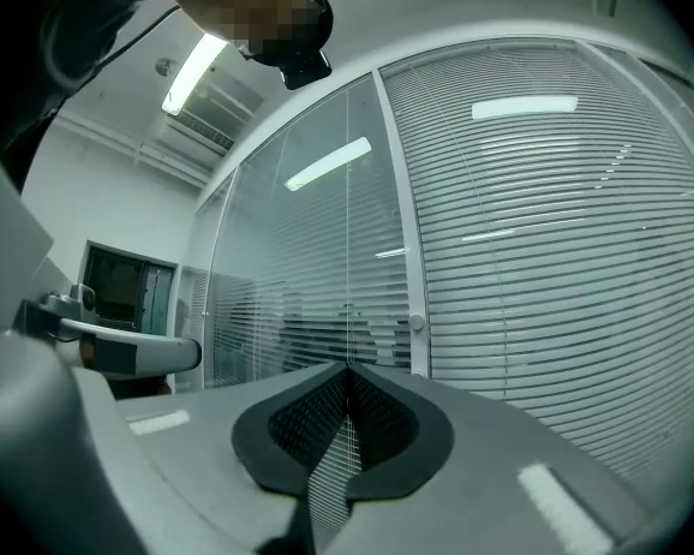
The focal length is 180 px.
From where this photo was taken, how far away is point (341, 267)?
A) 26.1 cm
B) 48.0 cm
B
Does point (404, 210) lie beyond 60 cm of the camera?
A) Yes
B) No
B
distance camera point (262, 321)
A) 61.4 cm
B) 110.0 cm
A
